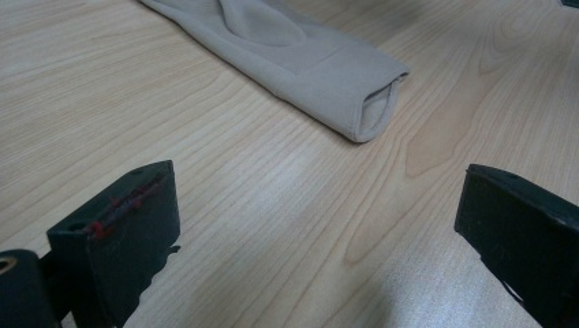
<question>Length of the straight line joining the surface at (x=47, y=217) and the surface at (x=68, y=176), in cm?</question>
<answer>Measured in 3D, the distance from the surface at (x=47, y=217) to the surface at (x=68, y=176) is 2.1 centimetres.</answer>
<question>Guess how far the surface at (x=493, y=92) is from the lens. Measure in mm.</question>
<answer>The z-distance from the camera to the surface at (x=493, y=92) is 204 millimetres.</answer>
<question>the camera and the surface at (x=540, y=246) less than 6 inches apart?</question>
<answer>yes</answer>
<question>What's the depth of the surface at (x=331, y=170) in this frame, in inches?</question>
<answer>From where the picture was taken, the surface at (x=331, y=170) is about 5.8 inches away.</answer>
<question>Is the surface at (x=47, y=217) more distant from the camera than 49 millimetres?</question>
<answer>yes</answer>
